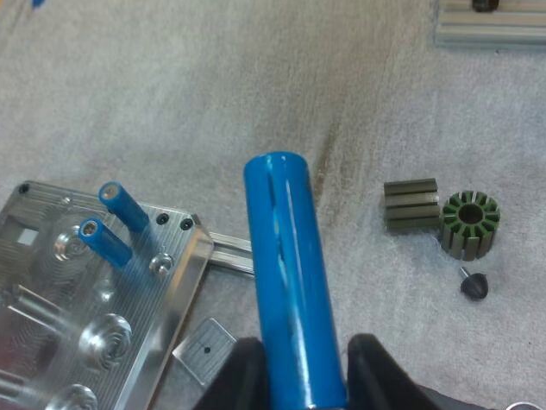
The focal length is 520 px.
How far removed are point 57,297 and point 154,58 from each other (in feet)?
1.01

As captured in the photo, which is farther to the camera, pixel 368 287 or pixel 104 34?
pixel 104 34

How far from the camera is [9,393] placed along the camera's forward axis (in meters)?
0.36

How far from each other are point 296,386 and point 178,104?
0.49m

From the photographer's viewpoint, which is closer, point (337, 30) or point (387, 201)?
point (387, 201)

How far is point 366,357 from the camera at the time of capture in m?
0.08

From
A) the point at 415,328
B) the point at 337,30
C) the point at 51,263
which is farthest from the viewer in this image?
the point at 337,30

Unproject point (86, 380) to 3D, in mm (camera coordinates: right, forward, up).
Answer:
(-129, 367, -121)

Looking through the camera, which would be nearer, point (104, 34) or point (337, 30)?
point (337, 30)

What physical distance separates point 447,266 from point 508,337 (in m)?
0.07

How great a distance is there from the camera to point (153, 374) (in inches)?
15.17

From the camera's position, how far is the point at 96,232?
369mm

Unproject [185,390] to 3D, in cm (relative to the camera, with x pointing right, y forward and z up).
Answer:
(-6.7, 40.5, -14.3)

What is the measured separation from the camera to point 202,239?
16.47 inches

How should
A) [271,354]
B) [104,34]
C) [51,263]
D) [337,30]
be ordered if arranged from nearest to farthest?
[271,354] → [51,263] → [337,30] → [104,34]

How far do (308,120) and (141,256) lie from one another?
0.21 metres

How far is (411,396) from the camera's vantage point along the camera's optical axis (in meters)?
0.07

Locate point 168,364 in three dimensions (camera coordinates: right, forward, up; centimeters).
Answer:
(-8.2, 41.7, -12.6)

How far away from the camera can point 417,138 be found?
18.54 inches

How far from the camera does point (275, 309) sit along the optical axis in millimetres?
104

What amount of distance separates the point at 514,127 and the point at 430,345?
207 mm

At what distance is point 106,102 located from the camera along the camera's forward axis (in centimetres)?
58.3

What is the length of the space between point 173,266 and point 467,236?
0.22 meters
